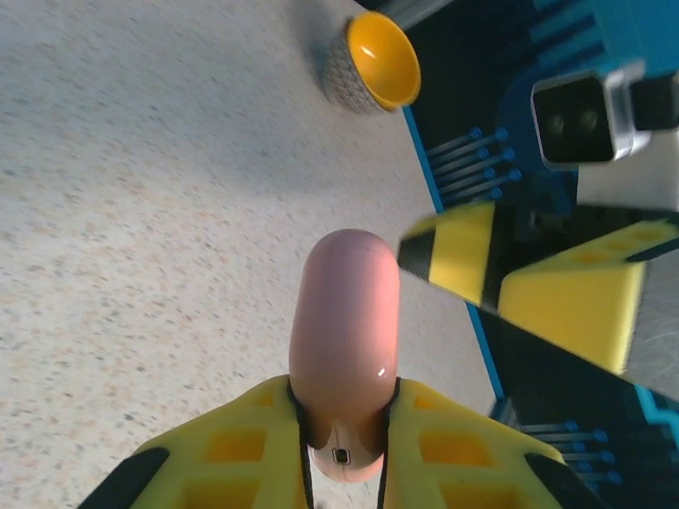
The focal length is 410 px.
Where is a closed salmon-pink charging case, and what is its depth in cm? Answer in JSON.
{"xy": [346, 329], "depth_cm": 7.5}
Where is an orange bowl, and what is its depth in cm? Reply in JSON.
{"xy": [375, 57], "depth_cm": 51.9}
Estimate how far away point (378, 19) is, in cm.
48.7
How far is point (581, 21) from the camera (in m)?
0.61
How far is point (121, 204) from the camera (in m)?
0.26
